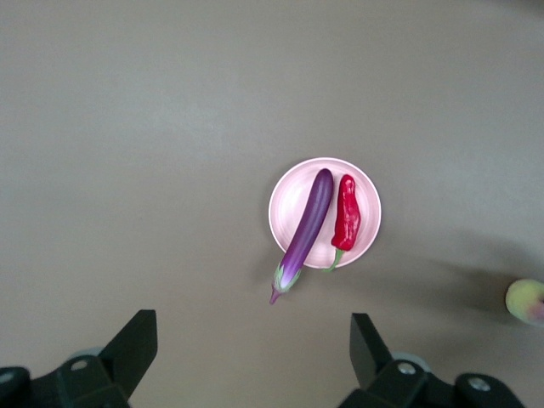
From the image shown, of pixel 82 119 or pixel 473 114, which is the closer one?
pixel 473 114

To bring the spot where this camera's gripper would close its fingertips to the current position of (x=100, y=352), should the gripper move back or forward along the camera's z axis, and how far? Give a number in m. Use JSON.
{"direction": "back", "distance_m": 0.049}

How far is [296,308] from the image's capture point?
631 millimetres

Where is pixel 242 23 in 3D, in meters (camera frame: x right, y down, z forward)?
(-0.057, -0.330, 0.586)

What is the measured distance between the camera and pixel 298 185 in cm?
59.9

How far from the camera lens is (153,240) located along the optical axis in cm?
63.9

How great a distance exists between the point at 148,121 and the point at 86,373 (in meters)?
0.586

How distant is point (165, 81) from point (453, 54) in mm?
515

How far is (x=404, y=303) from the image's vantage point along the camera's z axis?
2.016 feet

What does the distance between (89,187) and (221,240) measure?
27.8cm

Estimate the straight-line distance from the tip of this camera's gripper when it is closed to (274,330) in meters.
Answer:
0.506

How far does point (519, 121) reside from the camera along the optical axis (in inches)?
22.39

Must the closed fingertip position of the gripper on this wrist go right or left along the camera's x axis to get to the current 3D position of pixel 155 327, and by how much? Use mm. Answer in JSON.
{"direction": "left", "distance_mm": 45}

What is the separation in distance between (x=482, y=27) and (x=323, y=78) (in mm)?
281

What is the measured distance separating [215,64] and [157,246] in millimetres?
361

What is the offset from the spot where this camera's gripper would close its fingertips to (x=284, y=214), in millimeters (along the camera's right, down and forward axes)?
(28, -49, 441)

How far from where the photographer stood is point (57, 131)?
0.630 metres

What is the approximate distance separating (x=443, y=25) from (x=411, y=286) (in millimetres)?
465

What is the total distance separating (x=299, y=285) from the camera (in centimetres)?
62.7

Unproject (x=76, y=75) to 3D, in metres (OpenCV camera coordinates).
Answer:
(-0.373, -0.250, 0.616)

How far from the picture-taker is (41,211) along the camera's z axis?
2.128 feet

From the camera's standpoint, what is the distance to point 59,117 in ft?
2.056

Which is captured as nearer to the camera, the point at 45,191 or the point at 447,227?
the point at 447,227

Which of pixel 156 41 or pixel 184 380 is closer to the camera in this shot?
pixel 156 41

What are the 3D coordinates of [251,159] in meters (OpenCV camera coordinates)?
(-0.043, -0.089, 0.610)
